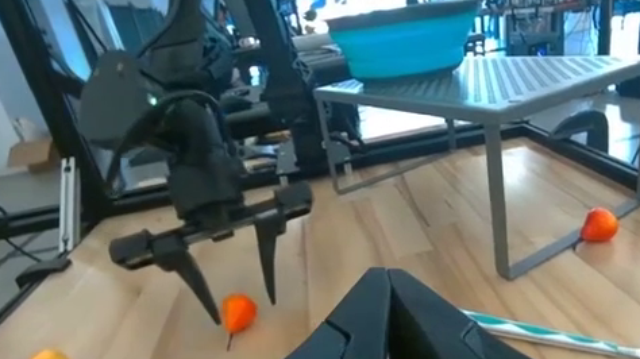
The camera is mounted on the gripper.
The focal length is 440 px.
- How far forward must the end effector still travel before its fingertips come level with the small orange toy fruit at column 239, row 307, in cm?
- Around 23.2 centimeters forward.
- The small orange toy fruit at column 239, row 307: left or right of the hand?
- Left!
- Which one, up or down in the camera frame, makes the tool point straight at the small orange toy fruit at column 239, row 307?
- I'd say down.
